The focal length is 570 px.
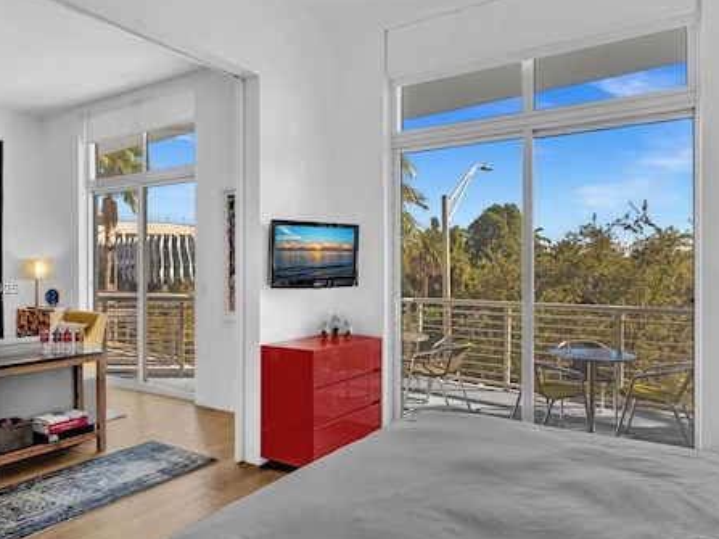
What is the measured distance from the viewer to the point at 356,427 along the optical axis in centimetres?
389

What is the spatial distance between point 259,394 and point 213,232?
1942 millimetres

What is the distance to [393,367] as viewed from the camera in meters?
4.28

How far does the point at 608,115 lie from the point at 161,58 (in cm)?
360

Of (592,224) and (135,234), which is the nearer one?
(592,224)

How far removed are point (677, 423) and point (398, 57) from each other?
3.01 meters

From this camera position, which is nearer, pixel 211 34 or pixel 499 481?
pixel 499 481

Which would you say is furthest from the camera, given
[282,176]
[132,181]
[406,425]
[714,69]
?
[132,181]

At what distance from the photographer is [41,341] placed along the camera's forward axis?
3682 mm

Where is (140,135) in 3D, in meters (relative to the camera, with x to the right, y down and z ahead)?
(-2.33, -1.41, 5.94)

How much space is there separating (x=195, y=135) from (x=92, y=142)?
5.97ft

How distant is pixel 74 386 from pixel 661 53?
4.29 meters

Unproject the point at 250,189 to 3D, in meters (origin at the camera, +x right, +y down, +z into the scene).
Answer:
(-0.73, -0.53, 3.73)

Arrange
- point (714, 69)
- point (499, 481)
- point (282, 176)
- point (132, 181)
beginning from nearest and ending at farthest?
1. point (499, 481)
2. point (714, 69)
3. point (282, 176)
4. point (132, 181)

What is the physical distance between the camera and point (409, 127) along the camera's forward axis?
4.25 meters

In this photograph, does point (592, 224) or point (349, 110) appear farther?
point (349, 110)

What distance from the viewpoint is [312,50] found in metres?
4.21

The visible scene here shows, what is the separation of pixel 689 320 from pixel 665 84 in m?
1.36

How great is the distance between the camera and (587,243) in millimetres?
3624

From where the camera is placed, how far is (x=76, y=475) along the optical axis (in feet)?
10.9

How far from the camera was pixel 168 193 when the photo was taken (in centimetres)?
580

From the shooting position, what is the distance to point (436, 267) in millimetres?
4161

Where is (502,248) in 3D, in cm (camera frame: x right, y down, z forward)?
(96, -14, 389)
